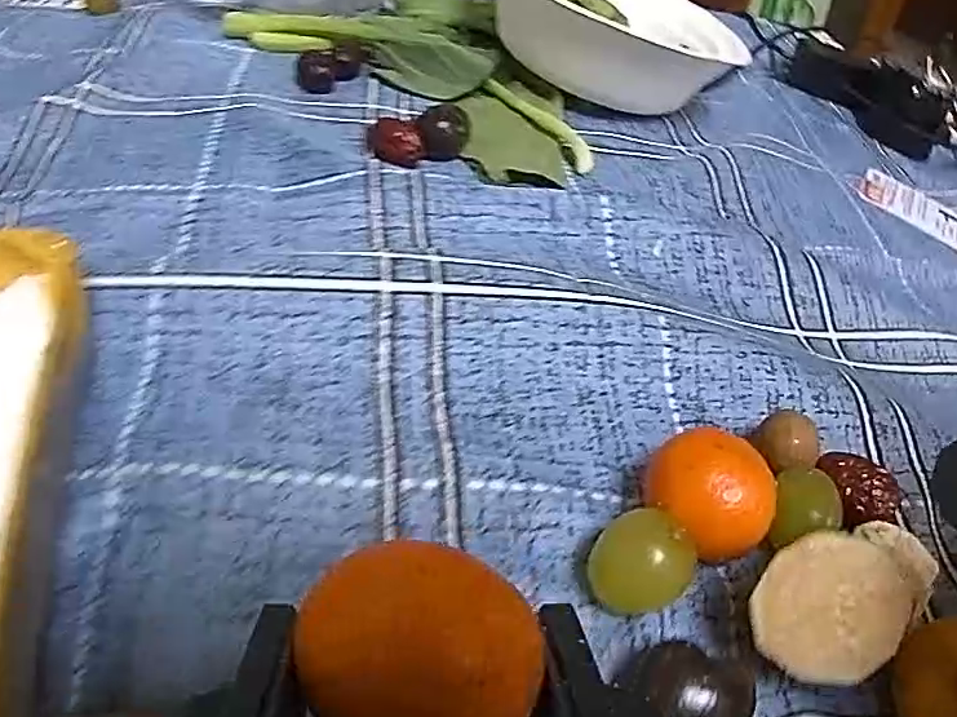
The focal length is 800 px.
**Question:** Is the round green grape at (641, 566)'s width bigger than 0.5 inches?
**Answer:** yes

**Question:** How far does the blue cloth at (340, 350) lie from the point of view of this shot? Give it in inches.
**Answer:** It's roughly 9.2 inches from the lens.

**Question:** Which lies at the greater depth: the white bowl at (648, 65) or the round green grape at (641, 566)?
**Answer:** The white bowl sits farther back.

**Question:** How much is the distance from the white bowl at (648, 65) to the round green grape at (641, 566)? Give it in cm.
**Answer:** It comes to 26.9 centimetres.

